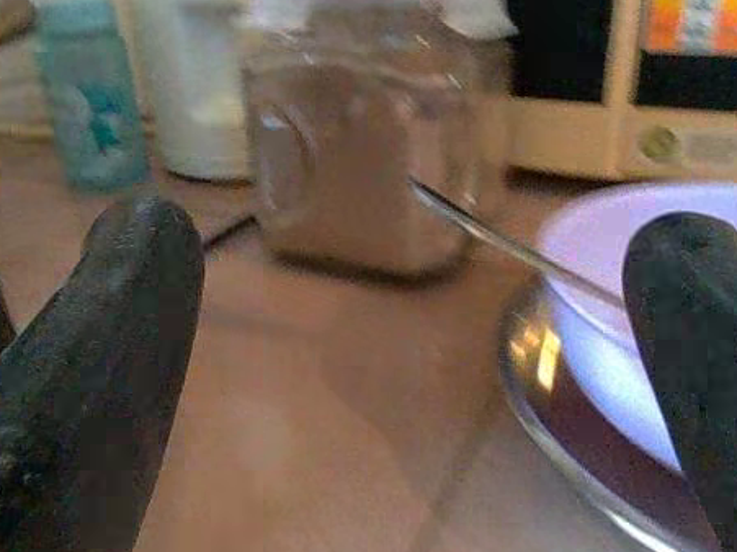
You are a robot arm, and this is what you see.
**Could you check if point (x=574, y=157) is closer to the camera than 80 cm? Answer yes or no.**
Yes

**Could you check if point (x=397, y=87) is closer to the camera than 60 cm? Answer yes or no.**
Yes

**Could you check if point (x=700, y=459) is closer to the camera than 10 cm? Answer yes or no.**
Yes

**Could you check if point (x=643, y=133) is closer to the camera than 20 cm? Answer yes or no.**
No

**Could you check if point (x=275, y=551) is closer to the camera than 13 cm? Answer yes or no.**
No

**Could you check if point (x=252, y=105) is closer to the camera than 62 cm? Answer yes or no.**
Yes

